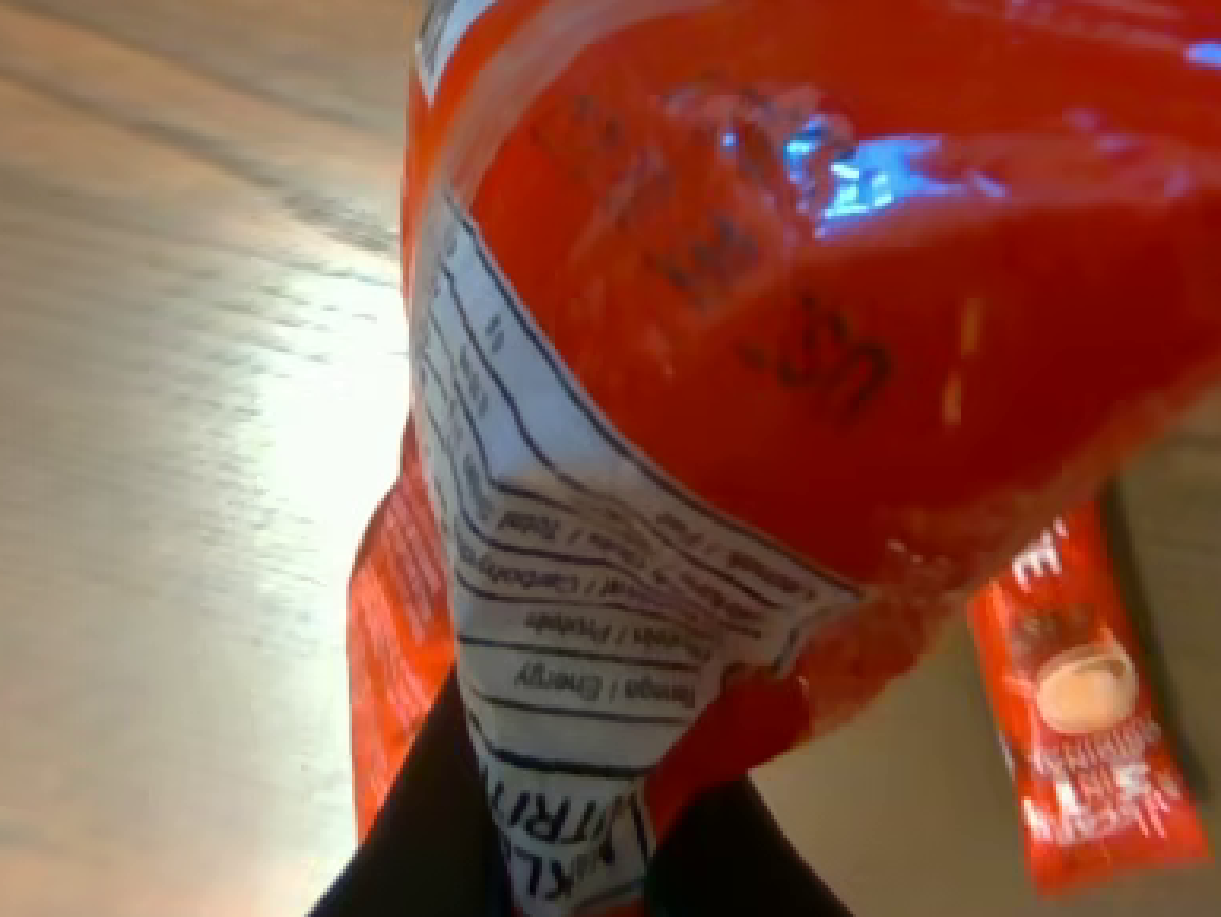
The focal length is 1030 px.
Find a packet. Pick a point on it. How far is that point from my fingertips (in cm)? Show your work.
Where the fingertips would meet: at (543, 736), depth ~ 9.5 cm
Packet: at (1108, 807), depth ~ 19.0 cm
Forward = object depth - fingertip depth = 19.0 - 9.5 = 9.5 cm
Right of the fingertips ~ 10.5 cm
Down from the fingertips ~ 4.9 cm
Distance = sqrt(forward**2 + right**2 + down**2) = sqrt(9.5**2 + 10.5**2 + 4.9**2) = 15.0 cm
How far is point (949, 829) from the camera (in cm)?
21.9
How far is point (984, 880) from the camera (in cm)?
22.2
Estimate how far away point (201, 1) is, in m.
0.182
